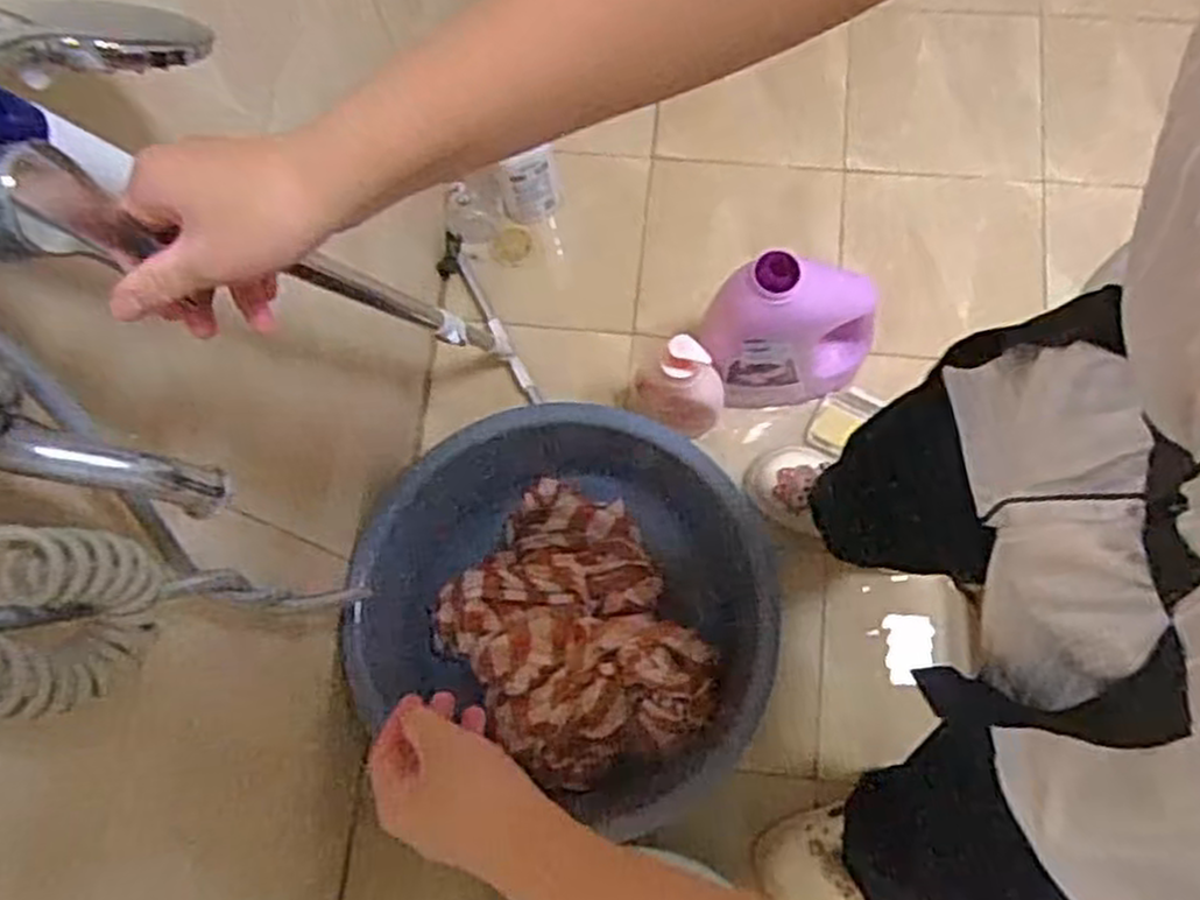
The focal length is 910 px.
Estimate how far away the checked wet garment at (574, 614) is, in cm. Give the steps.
Endpoints: (526, 488), (682, 742)
Actual size ≈ 36.9 cm
Apparent size = sqrt((682 - 526)^2 + (742 - 488)^2) = 298 px
Distance from the camera = focal length * actual size / apparent size = 910 * 36.9 / 298 = 112.7 cm
